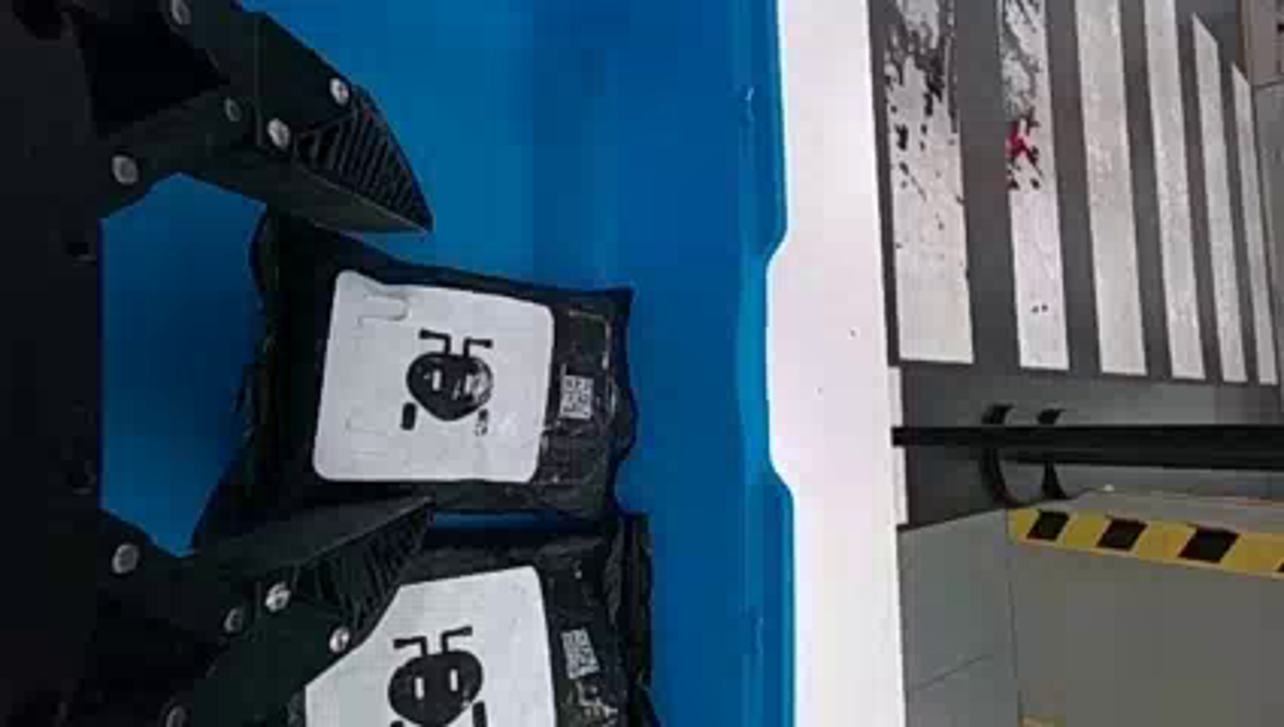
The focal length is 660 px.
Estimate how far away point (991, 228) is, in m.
2.129
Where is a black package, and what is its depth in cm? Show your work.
Pixel: (440, 386)
Endpoints: (256, 379), (624, 449)
Apparent size = sqrt((624 - 256)^2 + (449 - 379)^2) = 375 px
Real size: about 12.1 cm
Distance = focal length * real size / apparent size = 660 * 12.1 / 375 = 21.3 cm
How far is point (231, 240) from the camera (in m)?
0.199
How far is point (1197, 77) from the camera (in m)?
3.856
